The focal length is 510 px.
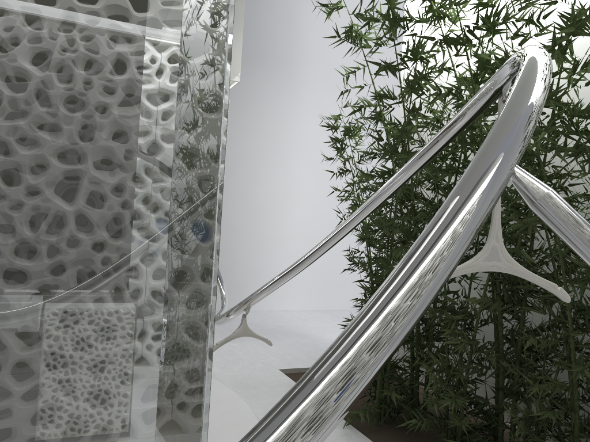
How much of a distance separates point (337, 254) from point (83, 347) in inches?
324

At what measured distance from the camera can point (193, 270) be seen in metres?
1.42

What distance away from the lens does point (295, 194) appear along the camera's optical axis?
358 inches

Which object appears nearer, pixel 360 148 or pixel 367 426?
pixel 367 426

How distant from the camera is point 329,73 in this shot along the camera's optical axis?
932cm

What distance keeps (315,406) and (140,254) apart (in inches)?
38.2

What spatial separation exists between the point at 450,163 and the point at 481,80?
69cm

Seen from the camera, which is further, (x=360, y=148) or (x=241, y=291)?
(x=360, y=148)

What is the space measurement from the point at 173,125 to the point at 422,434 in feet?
11.2

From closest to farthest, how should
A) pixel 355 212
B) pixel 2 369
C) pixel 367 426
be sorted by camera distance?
pixel 2 369 → pixel 355 212 → pixel 367 426

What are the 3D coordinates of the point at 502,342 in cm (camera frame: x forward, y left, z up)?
(350, -142, -83)

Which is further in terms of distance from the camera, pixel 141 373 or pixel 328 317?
pixel 328 317

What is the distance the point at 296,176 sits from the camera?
908cm

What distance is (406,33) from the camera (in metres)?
5.77

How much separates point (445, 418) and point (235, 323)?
14.4 feet

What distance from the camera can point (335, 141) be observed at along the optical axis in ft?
16.5

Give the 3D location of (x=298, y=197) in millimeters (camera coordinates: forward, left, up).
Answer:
(9107, -67, 426)

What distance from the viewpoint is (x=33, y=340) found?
1266 millimetres

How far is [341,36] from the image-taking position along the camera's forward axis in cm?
941

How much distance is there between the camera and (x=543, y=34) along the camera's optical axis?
2822mm

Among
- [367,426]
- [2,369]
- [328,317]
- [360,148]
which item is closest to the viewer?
[2,369]

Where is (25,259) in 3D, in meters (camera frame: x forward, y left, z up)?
(1.26, 0.66, -0.09)

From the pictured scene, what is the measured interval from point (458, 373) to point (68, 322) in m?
2.81
